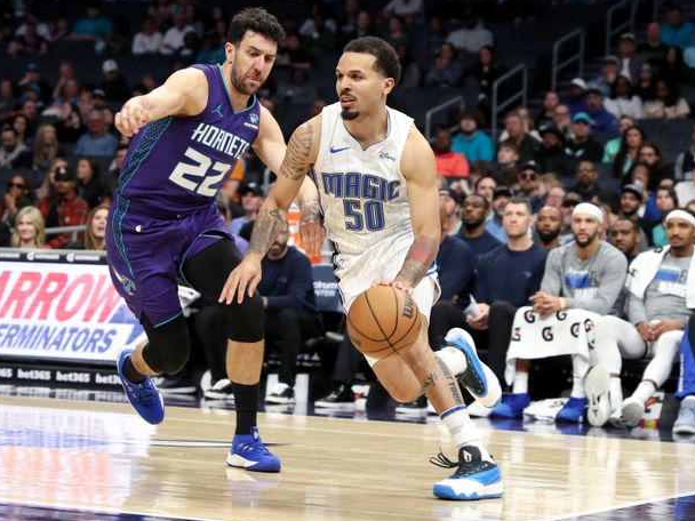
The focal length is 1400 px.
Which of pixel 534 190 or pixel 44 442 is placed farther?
pixel 534 190

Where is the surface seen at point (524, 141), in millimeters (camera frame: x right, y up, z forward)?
(1784, 1207, 14158)

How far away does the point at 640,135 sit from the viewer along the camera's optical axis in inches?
523

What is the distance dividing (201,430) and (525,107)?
8.74 metres

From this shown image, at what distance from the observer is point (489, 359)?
33.2ft

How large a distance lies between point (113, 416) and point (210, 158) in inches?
118

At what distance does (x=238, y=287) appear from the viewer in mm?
5772

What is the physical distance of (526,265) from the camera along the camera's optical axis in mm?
10519

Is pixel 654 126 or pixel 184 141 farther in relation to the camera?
pixel 654 126

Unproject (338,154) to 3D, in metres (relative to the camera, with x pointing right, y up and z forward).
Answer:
(-0.04, 0.43, 5.70)

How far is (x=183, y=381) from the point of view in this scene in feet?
37.7

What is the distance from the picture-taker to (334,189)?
227 inches

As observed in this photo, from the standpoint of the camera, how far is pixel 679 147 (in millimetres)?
14211

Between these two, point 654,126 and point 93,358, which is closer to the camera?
point 93,358

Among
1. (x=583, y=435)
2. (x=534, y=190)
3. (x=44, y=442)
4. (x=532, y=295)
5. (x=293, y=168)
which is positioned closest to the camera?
(x=293, y=168)

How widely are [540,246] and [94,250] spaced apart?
3590 mm

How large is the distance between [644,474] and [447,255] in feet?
14.3

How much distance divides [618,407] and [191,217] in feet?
13.3

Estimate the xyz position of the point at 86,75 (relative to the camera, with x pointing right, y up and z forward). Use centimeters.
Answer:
(-368, 260, 1960)

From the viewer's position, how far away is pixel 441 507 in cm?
511

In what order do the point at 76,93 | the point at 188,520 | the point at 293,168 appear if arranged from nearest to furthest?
1. the point at 188,520
2. the point at 293,168
3. the point at 76,93

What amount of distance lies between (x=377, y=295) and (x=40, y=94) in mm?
14582

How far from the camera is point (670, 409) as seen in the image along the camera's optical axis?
9741 mm
